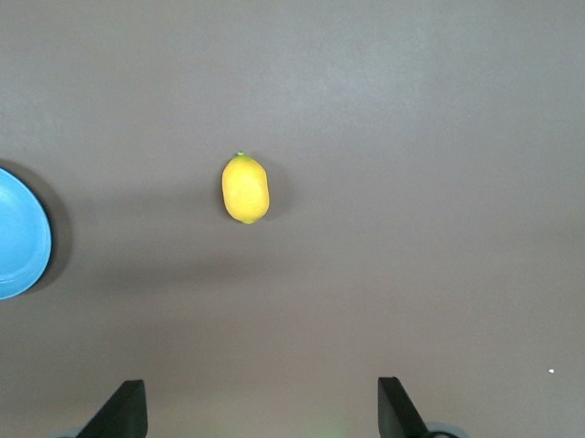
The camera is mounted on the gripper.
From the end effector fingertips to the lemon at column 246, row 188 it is 13.8 inches.
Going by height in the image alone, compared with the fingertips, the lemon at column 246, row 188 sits higher.
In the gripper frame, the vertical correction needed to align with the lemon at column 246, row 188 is 3.3 inches up.
